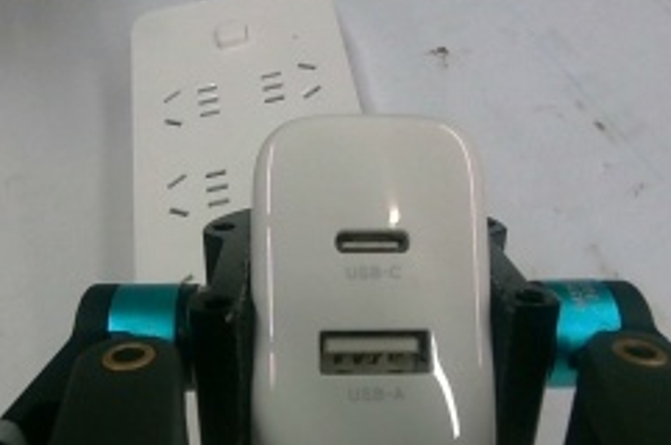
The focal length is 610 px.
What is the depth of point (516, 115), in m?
0.25
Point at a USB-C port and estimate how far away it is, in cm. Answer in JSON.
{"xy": [354, 240], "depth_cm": 9.1}
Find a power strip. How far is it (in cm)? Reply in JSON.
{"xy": [240, 62], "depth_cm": 24.0}
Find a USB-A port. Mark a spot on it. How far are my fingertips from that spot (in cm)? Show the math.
Where the fingertips would meet: pixel (347, 326), depth ≈ 11.2 cm
USB-A port: pixel (360, 354), depth ≈ 8.6 cm
Ahead = object depth - fingertip depth = 8.6 - 11.2 = -2.6 cm
Right of the fingertips ≈ 0.0 cm
Down from the fingertips ≈ 0.2 cm
Total distance = sqrt(ahead^2 + right^2 + down^2) = sqrt((-2.6)^2 + 0.0^2 + 0.2^2) = 2.6 cm
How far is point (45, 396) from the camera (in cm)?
7.6
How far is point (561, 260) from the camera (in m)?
0.21
